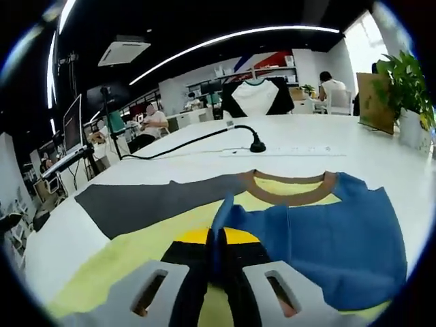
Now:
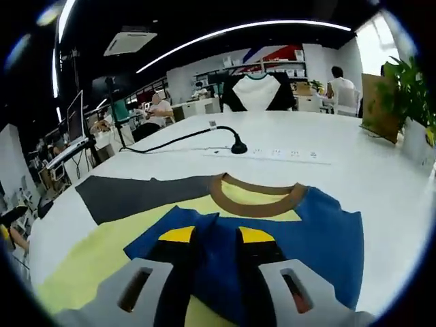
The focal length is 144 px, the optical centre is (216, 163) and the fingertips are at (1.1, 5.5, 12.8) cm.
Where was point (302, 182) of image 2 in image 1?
[330, 170]
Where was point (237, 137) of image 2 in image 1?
[256, 136]
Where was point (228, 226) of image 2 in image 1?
[279, 216]
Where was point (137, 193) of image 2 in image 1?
[155, 199]
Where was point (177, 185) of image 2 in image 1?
[205, 186]
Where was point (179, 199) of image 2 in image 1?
[212, 200]
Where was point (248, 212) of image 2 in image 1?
[291, 201]
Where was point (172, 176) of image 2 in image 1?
[192, 178]
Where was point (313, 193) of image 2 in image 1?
[343, 178]
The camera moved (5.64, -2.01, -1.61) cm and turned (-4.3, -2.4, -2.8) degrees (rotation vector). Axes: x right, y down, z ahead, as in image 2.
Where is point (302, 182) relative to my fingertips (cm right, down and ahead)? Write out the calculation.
Match in image 1: (330, 170)
Lens distortion: too large to triangulate
Depth: about 19.1 cm
Right of the camera: about 13.3 cm
Down from the camera: about 3.1 cm
Offset = (right, down, depth) - fingertips = (13.3, 3.1, 19.1) - (1.1, 5.5, 12.8) = (12.2, -2.4, 6.3) cm
Between the fingers? no
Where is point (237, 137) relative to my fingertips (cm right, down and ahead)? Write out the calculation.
Match in image 1: (256, 136)
Lens distortion: small
Corrected for the turn = (256, 136) rotated by (4.3, 2.4, 2.8) degrees = (265, 126)
Shift in x = 265 - 237 = 28 px
Pixels from centre = 265 - 216 = 49 px
Depth = (focal length * move right - pixels from centre * move ahead) / shift = (144 * 5.64 - 49 * (-1.61)) / 28 = (812.16 - (-78.89)) / 28 = 891.05 / 28 = 31.8 cm
Right of the camera: about 4.8 cm
Down from the camera: about -5.7 cm
Offset = (right, down, depth) - fingertips = (4.8, -5.7, 31.8) - (1.1, 5.5, 12.8) = (3.7, -11.2, 19.0) cm
Between the fingers? no
